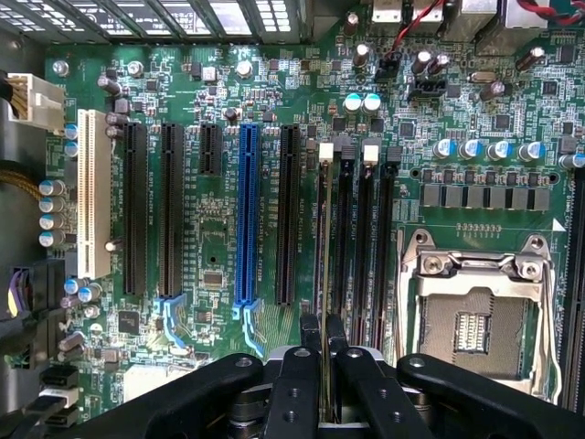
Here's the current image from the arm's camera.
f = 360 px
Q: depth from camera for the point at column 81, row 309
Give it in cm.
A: Roughly 20.0 cm.
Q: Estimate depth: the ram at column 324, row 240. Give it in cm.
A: Roughly 18.3 cm.
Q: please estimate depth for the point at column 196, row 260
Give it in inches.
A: Roughly 7.6 in.
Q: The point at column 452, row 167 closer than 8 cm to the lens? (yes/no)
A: No.
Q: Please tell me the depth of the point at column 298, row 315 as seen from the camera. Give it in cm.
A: Roughly 19.0 cm.
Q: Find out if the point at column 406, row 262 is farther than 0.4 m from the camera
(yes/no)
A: No.
